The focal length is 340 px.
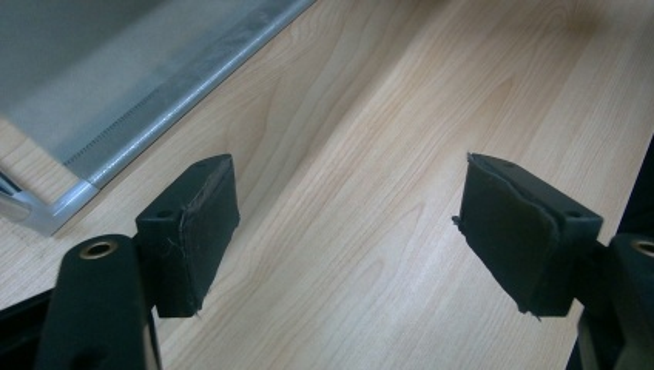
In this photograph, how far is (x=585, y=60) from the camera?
0.295m

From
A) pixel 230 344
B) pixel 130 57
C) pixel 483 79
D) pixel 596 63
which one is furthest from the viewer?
pixel 596 63

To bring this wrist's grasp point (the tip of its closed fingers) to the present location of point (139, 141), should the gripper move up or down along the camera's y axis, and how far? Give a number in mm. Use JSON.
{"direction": "up", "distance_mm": 23}

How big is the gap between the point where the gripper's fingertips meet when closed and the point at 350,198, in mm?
112

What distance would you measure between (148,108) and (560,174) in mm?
296

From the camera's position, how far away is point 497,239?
90 mm

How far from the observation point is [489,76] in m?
0.273

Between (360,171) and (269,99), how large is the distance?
8.2cm

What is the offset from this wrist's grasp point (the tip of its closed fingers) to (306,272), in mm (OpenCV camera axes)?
(-17, 56, 90)

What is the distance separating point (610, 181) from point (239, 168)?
0.900 feet

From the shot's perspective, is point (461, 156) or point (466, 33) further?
point (466, 33)

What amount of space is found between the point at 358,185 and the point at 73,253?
0.170m

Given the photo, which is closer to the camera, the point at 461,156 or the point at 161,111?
the point at 161,111

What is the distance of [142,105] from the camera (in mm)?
219

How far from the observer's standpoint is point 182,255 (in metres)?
0.073

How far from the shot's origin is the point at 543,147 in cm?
25.5

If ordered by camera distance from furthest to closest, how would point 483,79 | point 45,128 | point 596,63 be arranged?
point 596,63, point 483,79, point 45,128

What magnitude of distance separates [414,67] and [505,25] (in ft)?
0.351

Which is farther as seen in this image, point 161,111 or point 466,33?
point 466,33

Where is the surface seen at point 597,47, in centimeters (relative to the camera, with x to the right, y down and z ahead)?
(24.8, -12.7, 30.4)

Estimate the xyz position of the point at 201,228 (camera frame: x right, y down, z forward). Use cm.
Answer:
(-3.1, 1.1, 8.2)

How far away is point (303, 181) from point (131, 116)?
0.119m

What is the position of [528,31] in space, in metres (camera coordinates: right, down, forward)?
(0.180, -0.138, 0.298)

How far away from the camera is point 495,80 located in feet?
0.891

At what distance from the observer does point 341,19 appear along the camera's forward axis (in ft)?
0.891

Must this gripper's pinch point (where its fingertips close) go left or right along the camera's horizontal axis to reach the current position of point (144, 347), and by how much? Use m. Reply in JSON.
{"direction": "left", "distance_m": 0.032}

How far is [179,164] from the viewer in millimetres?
210
